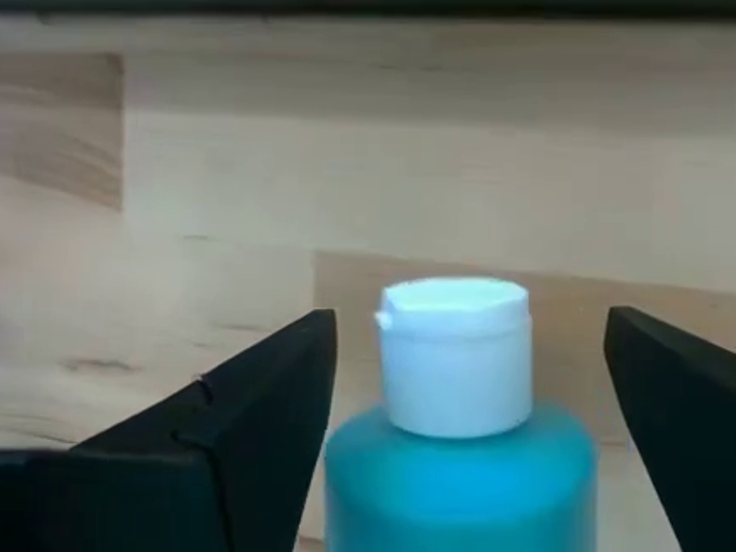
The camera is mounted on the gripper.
| the light blue paint bottle near (458, 433) sideways distance from gripper | 0.006 metres to the left |
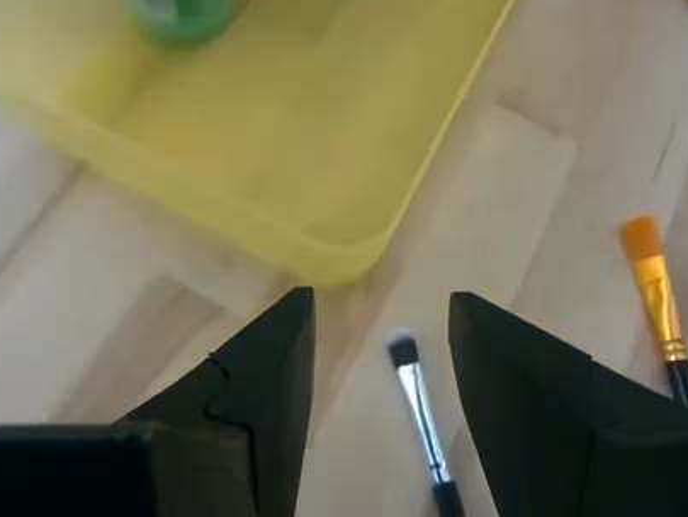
| the thin dark brush near (418, 414) sideways distance from gripper | 0.020 metres to the right |
